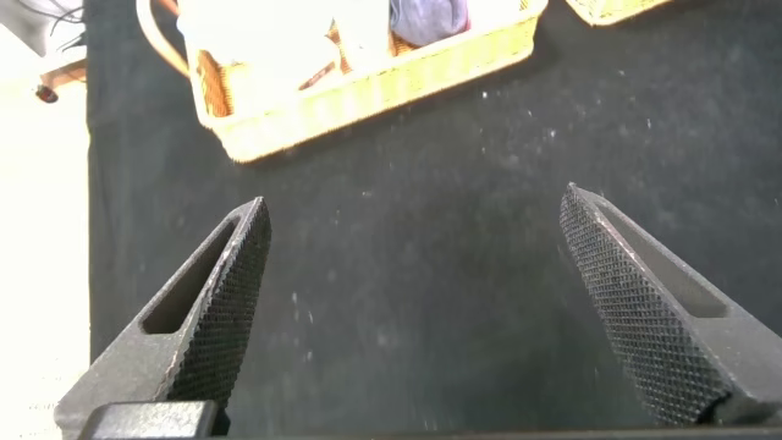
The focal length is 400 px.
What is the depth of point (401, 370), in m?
0.345
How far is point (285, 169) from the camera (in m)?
0.460
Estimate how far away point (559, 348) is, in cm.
33.6
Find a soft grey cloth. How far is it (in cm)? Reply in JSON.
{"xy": [428, 20], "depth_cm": 43.9}
